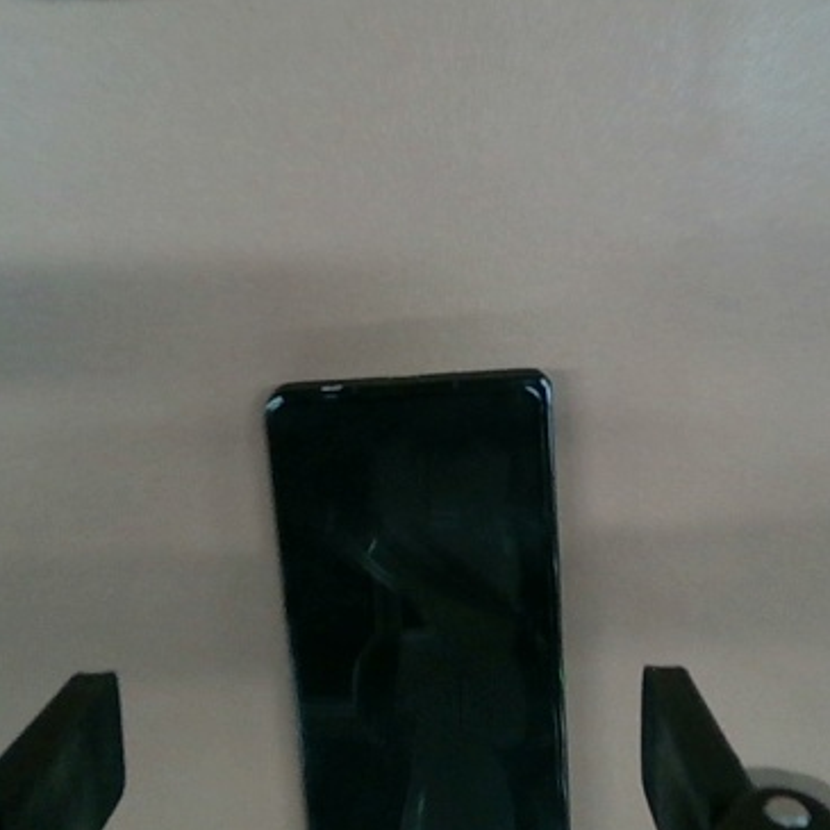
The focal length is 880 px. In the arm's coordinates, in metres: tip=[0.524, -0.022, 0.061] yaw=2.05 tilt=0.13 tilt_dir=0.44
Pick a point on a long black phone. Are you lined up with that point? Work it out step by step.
Long black phone: pixel (421, 628)
Going straight down, the gripper lands at: (401, 546)
Offset right in the picture ~ 0.005 m
Offset up in the picture ~ -0.024 m
Picture right, in the arm's axes = (cos(yaw), sin(yaw)) = (cos(2.05), sin(2.05)) = (-0.461, 0.887)
Picture up, in the arm's axes = (-sin(yaw), cos(yaw)) = (-0.887, -0.461)
Move = offset right * picture right + offset up * picture up = 0.005 * (-0.461, 0.887) + (-0.024) * (-0.887, -0.461) = (0.019, 0.015) m
Target = tip + move = (0.524, -0.022) + (0.019, 0.015) = (0.543, -0.007) m
Length of the move = sqrt(0.019**2 + 0.015**2) = 0.024 m
Lined up (within 0.02 m)? 0.024 >= 0.02, so no
